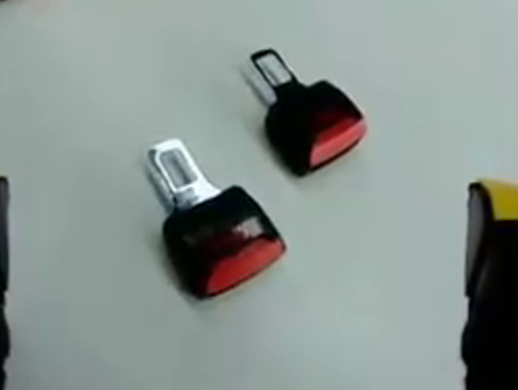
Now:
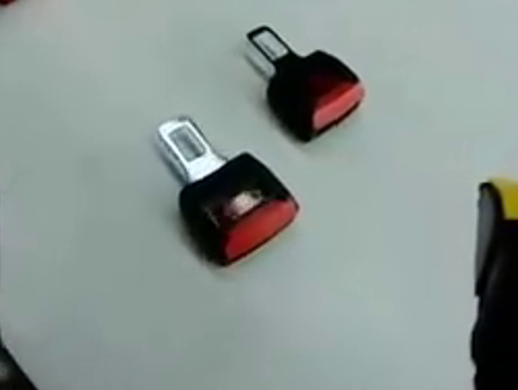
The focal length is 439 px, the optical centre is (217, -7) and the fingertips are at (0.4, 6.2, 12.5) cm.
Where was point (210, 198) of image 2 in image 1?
[196, 228]
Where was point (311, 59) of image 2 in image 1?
[315, 89]
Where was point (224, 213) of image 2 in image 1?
[209, 245]
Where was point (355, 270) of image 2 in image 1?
[338, 313]
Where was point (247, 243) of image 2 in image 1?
[230, 279]
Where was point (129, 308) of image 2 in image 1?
[104, 332]
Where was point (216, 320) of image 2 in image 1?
[195, 352]
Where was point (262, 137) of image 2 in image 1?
[255, 169]
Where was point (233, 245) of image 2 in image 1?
[215, 279]
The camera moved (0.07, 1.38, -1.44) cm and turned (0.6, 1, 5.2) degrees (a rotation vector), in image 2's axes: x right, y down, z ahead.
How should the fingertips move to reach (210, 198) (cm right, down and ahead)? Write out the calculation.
Match in image 1: (196, 228)
Lens distortion: too large to triangulate
Depth ≈ 19.6 cm
Right of the camera ≈ -0.4 cm
Down from the camera ≈ 9.9 cm
From the fingertips = (right, down, depth) - fingertips = (-0.4, 9.9, 19.6) - (0.4, 6.2, 12.5) = (-0.8, 3.7, 7.1) cm
Between the fingers? no
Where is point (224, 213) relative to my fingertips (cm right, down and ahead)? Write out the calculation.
Match in image 1: (209, 245)
Lens distortion: too large to triangulate
Depth ≈ 19.0 cm
Right of the camera ≈ 0.3 cm
Down from the camera ≈ 10.4 cm
From the fingertips = (right, down, depth) - fingertips = (0.3, 10.4, 19.0) - (0.4, 6.2, 12.5) = (-0.1, 4.2, 6.5) cm
Between the fingers? no
